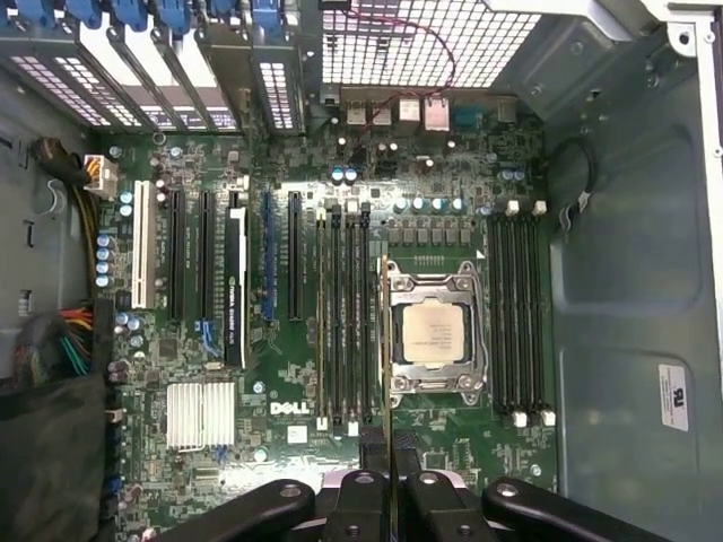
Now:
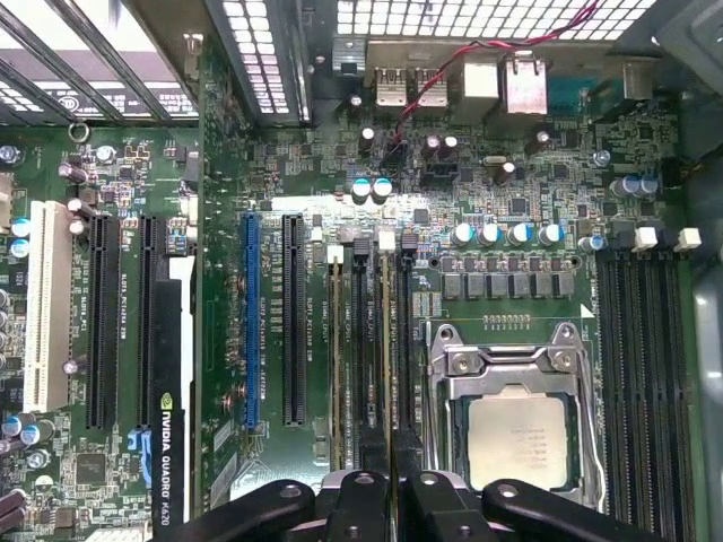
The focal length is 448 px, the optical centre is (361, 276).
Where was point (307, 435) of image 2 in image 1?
[303, 327]
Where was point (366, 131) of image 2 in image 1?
[341, 139]
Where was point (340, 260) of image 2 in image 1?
[324, 218]
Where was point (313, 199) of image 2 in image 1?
[307, 182]
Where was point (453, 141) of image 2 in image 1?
[395, 146]
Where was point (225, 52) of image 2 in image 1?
[258, 92]
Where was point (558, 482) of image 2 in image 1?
[458, 357]
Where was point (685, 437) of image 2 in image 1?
[539, 332]
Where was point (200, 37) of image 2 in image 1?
[249, 90]
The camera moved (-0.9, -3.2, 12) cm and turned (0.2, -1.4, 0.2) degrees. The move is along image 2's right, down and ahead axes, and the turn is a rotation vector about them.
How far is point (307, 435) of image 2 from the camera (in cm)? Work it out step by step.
Match in image 1: (303, 327)
Lens distortion: small
Corrected for the turn = (303, 327) rotated by (-0.2, 1.4, -0.2) degrees = (314, 329)
Disparity in y = 329 − 435 = -106 px
Pixels from centre = 329 − 276 = 53 px
Depth = (focal length × move down − pixels from centre × move ahead) ÷ disparity = (448 × (-3.2) − 53 × 12) ÷ (-106) = (-1433.6 − 636) ÷ (-106) = -2069.6 ÷ (-106) = 19.5 cm
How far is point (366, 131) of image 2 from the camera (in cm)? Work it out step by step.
Match in image 1: (341, 139)
Lens distortion: small
Corrected for the turn = (341, 139) rotated by (-0.2, 1.4, -0.2) degrees = (351, 141)
Disparity in x = 351 − 366 = -15 px
Pixels from centre = 351 − 361 = -10 px
Depth = (focal length × move right − pixels from centre × move ahead) ÷ disparity = (448 × (-0.9) − (-10) × 12) ÷ (-15) = (-403.2 − (-120)) ÷ (-15) = -283.2 ÷ (-15) = 18.9 cm
